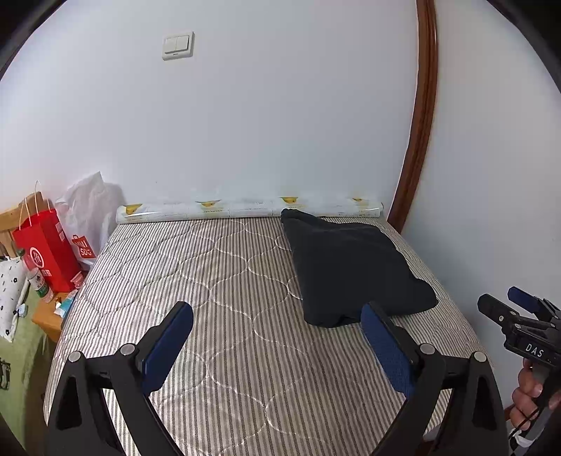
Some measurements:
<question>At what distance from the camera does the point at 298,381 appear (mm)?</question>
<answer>Estimated at 268 mm.</answer>
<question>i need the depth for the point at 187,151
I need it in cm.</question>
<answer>Depth: 55.3 cm.</answer>
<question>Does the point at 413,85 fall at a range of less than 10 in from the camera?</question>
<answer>No.</answer>
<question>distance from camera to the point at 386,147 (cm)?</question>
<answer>Its depth is about 63.3 cm.</answer>
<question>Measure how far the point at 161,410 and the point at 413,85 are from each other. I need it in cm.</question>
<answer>My estimate is 104.3 cm.</answer>
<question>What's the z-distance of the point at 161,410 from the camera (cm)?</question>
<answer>Estimated at 19.9 cm.</answer>
